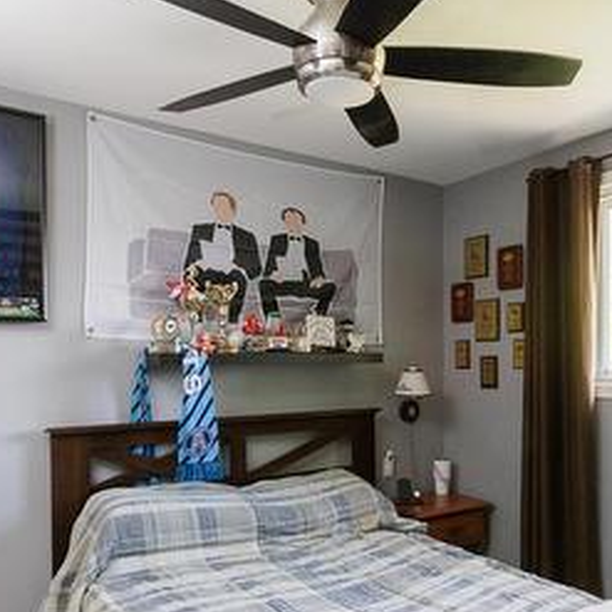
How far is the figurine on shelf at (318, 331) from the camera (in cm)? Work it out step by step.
Opposite edges: (314, 313), (314, 348)
True size ~ 17.9 cm
Size in the image = 348 - 313 = 35 px
Focal length ~ 620 px
Distance from the camera = focal length * true size / size in the image = 620 * 17.9 / 35 = 317.1 cm
